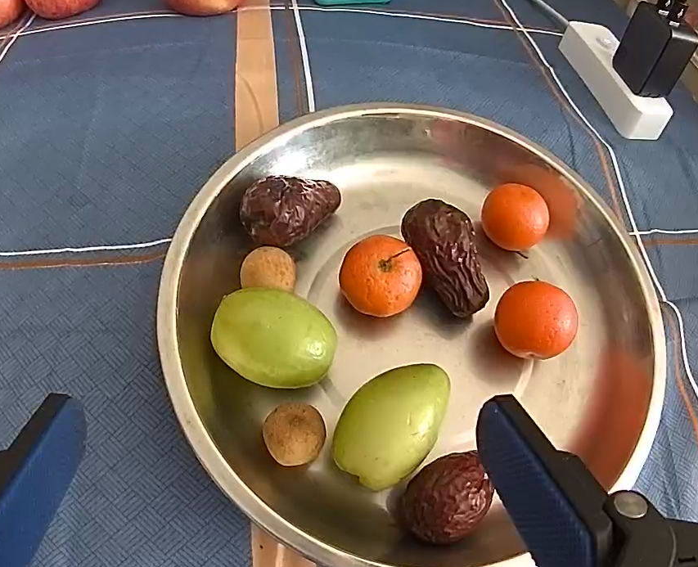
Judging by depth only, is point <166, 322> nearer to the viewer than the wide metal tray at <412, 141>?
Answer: Yep.
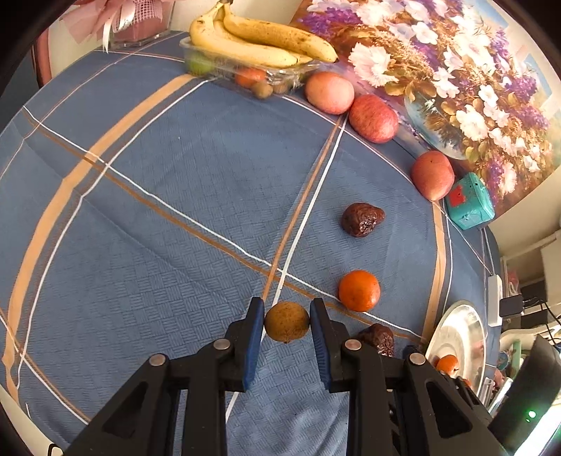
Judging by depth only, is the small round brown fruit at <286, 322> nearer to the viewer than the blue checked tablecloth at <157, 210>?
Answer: Yep.
